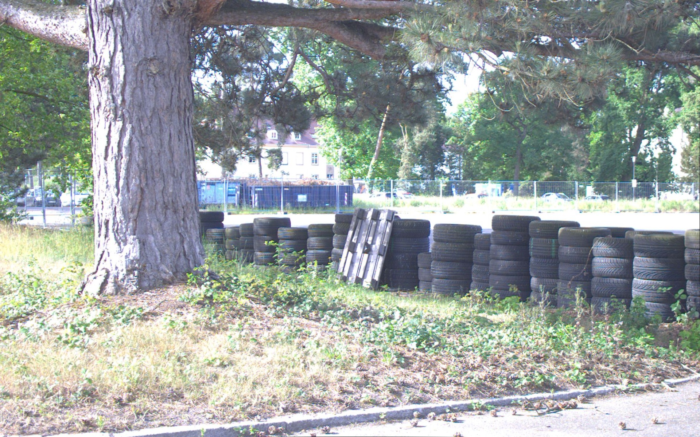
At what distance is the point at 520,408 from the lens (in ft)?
27.5

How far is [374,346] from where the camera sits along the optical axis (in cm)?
933

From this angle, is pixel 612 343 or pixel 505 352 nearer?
pixel 505 352

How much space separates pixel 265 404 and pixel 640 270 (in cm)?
714

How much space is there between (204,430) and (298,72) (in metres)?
10.2

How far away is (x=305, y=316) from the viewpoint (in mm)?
10361

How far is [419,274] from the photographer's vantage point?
17815 mm

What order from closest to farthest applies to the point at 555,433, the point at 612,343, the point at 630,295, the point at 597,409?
the point at 555,433, the point at 597,409, the point at 612,343, the point at 630,295

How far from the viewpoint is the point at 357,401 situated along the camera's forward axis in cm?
816

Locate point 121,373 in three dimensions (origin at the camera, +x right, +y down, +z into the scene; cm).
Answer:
(-146, 103, 808)

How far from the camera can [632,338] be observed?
10029mm

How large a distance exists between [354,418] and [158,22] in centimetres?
452

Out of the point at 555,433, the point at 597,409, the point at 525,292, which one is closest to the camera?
the point at 555,433

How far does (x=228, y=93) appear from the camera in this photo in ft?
58.6

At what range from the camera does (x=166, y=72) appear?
1089 cm

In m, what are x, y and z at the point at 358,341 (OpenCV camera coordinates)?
(0.08, 0.98, 9.62)

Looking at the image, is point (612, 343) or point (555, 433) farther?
point (612, 343)

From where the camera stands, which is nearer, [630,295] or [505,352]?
[505,352]

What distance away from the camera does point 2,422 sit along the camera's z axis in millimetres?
7234

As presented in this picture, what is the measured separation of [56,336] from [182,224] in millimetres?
2029

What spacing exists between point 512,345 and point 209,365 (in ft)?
7.77

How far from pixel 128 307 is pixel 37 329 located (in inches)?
33.1

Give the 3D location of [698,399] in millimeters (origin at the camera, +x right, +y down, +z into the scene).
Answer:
(2534, 1332, 9023)
